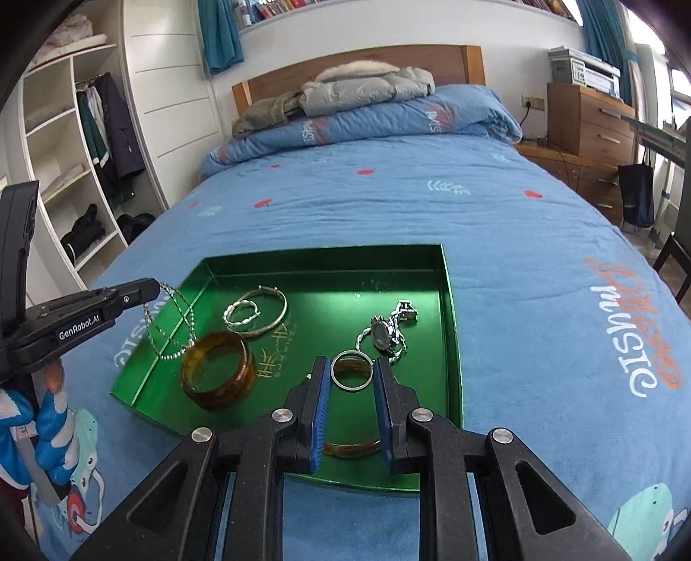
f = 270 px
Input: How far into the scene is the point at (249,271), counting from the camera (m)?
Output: I'd say 0.319 m.
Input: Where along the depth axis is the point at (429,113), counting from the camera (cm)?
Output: The point at (429,113) sits about 89.6 cm away.
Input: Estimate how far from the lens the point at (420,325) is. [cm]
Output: 22.5 cm from the camera.
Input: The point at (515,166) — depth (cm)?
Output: It's about 57.5 cm away.
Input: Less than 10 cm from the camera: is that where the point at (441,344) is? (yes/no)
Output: No
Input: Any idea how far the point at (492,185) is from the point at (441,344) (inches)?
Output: Somewhere around 16.8 in.
